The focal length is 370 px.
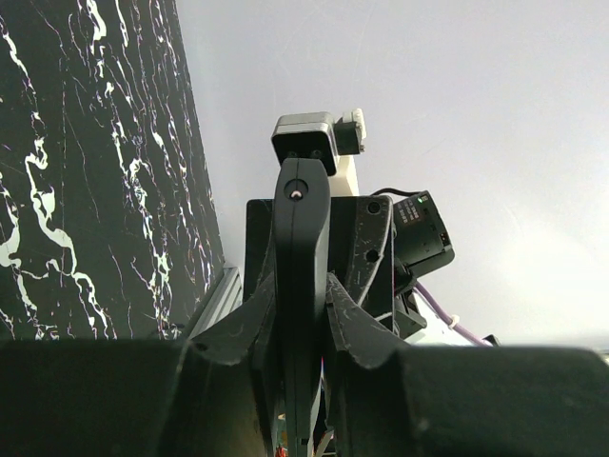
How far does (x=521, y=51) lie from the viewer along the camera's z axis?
0.639 m

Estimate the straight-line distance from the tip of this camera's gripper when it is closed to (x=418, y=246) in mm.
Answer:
195

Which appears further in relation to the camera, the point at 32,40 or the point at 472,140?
the point at 472,140

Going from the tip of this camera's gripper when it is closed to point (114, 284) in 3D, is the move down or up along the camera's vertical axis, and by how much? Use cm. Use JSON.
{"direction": "down", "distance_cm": 2.7}

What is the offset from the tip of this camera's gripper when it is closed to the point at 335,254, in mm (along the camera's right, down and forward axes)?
(22, -4, 99)

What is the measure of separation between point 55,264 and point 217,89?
49.2 centimetres

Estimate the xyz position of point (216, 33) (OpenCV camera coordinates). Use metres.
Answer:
(-0.155, -0.343, 0.637)

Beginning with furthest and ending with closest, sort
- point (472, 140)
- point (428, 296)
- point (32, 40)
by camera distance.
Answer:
1. point (472, 140)
2. point (428, 296)
3. point (32, 40)

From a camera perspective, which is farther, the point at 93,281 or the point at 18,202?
the point at 93,281

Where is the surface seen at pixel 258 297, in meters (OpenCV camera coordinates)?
(-0.014, 0.020, 0.113)

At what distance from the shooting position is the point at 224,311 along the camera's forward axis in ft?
2.088

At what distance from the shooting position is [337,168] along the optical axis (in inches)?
10.39

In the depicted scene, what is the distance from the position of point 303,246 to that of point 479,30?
2.340ft

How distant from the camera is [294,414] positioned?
0.372 feet

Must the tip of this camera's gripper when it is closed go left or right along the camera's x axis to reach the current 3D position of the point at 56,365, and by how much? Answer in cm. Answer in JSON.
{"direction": "left", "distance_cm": 2.0}

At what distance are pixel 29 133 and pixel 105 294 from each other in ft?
0.449

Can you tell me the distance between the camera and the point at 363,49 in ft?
2.115

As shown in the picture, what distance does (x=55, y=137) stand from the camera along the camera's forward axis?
272 mm

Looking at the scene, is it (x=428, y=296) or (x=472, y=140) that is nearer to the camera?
(x=428, y=296)

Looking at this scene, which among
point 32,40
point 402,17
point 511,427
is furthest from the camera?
point 402,17

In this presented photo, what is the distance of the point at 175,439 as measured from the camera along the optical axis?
0.116 feet

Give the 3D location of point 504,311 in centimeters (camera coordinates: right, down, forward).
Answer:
(42.7, 17.1, 79.0)

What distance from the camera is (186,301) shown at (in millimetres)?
488

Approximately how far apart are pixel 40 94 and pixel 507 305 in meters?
0.850

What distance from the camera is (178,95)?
0.537 m

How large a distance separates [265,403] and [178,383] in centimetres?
4.7

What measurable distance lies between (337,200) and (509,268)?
2.146 ft
